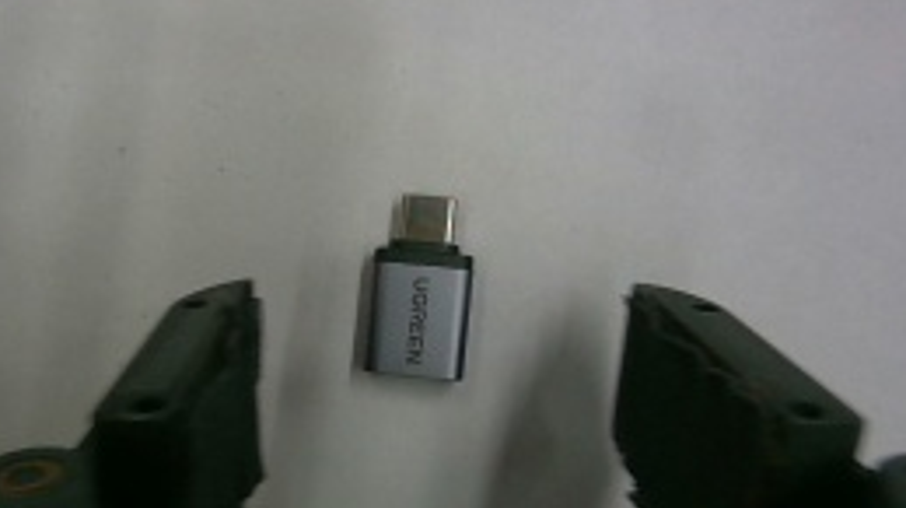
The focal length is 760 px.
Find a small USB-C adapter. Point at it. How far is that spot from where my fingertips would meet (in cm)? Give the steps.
Where the fingertips would meet: at (435, 366), depth ≈ 11.4 cm
Small USB-C adapter: at (425, 271), depth ≈ 11.0 cm
Ahead = object depth - fingertip depth = 11.0 - 11.4 = -0.4 cm
Right of the fingertips ≈ -0.2 cm
Down from the fingertips ≈ -1.4 cm
Straight-line distance = √(ahead² + right² + down²) = √((-0.4)² + (-0.2)² + (-1.4)²) = 1.5 cm
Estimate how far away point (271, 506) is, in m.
0.117
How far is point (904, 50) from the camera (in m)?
0.114
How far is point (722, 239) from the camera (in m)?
0.115
